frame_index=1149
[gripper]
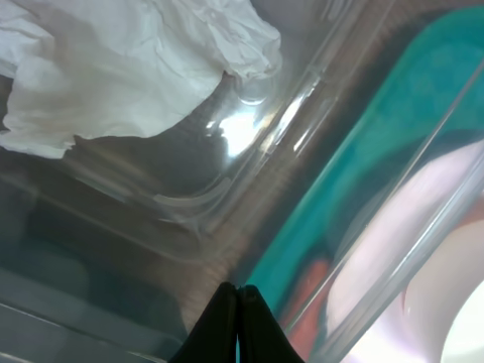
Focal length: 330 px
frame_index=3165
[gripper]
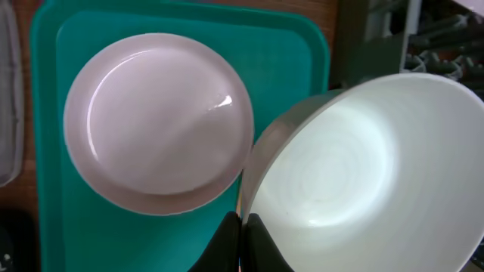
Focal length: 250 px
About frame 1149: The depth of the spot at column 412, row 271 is 18.7 centimetres.
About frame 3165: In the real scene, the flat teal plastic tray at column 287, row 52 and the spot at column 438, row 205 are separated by 21.4 centimetres, point to point.
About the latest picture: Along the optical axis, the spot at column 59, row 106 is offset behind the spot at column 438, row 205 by 12.3 centimetres.
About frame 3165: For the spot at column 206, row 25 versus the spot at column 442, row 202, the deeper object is the spot at column 206, row 25.
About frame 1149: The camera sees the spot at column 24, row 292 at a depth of 17.1 centimetres.
